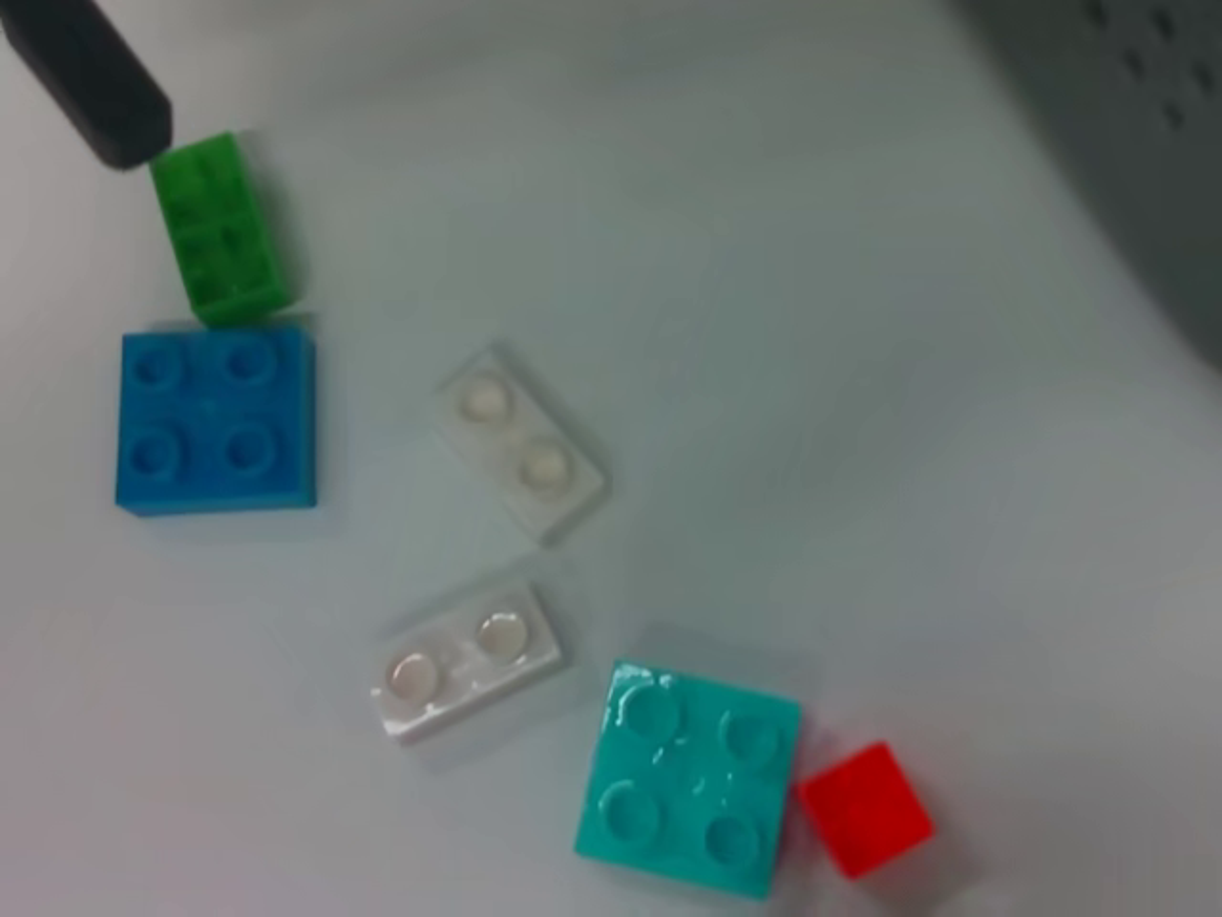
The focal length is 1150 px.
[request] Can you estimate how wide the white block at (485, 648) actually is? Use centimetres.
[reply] 1.6 cm wide.
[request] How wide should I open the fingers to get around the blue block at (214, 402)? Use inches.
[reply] Around 1.2 in across.
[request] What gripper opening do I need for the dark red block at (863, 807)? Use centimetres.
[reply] 1.6 cm
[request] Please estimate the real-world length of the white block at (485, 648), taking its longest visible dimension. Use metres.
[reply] Approximately 0.030 m.
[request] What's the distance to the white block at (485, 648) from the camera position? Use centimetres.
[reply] Approximately 18.7 cm.
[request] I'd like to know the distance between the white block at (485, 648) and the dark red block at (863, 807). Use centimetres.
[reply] I'd say 6.4 cm.
